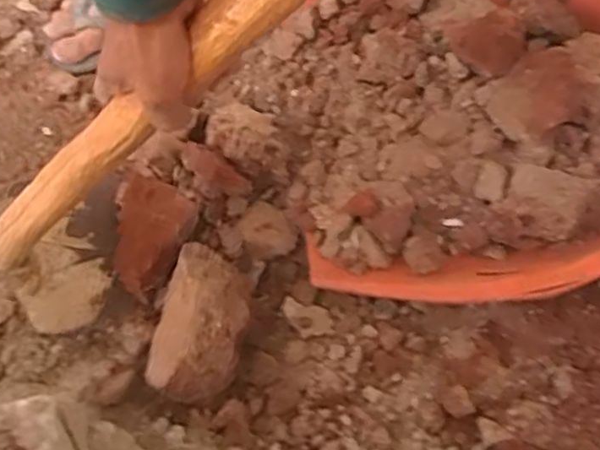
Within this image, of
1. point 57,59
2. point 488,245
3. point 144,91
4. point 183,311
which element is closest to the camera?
point 144,91

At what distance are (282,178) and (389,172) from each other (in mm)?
120

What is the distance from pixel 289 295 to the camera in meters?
0.754

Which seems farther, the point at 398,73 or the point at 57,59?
the point at 57,59

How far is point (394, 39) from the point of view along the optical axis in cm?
73.6

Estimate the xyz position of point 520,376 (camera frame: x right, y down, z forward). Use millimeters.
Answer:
(234, 160, 725)

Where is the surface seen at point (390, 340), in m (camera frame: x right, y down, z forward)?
(0.096, 0.123, 0.724)

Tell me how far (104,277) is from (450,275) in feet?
1.227

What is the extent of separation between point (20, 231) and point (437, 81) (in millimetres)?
443

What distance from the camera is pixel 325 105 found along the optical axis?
0.774 m

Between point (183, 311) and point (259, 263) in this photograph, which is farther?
point (259, 263)

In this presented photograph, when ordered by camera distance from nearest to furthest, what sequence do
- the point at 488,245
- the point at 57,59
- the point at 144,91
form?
the point at 144,91 → the point at 488,245 → the point at 57,59

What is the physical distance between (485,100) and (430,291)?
0.676 feet

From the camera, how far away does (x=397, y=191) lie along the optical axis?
710 mm

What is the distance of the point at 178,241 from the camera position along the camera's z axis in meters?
0.708

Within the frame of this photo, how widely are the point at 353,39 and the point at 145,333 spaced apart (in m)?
0.402

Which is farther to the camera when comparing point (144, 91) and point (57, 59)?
point (57, 59)

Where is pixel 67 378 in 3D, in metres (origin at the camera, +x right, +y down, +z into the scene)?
(-0.248, 0.164, 0.726)

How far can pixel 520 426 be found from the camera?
27.33 inches

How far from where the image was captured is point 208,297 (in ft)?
2.143

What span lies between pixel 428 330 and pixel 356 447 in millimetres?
148

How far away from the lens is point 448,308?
0.753 metres

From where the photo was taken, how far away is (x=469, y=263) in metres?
0.719
